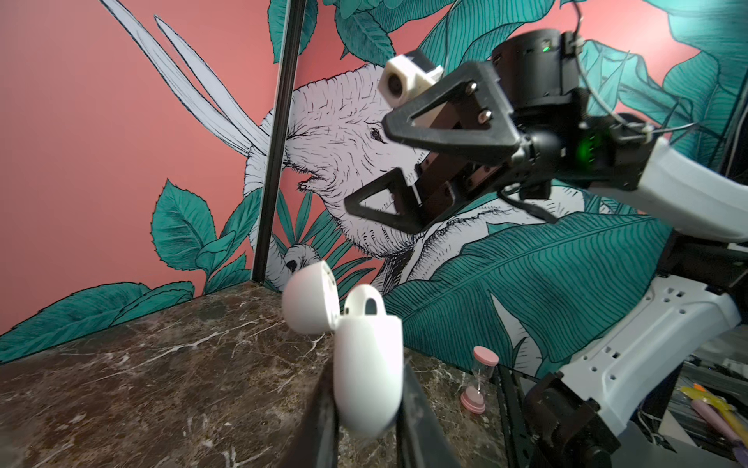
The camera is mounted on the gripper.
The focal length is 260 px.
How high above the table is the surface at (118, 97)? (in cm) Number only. 39.3
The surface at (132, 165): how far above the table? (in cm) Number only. 28.3
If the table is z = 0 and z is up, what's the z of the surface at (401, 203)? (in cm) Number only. 33.0
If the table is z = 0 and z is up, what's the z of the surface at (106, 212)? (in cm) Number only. 19.7
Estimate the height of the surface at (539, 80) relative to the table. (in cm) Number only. 45.0
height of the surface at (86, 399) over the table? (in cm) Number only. 0.0
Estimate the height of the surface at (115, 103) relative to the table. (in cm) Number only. 38.2
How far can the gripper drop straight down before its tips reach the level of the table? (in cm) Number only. 27.8
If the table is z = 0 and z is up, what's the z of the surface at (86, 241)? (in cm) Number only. 14.7
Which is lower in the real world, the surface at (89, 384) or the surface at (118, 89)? surface at (89, 384)
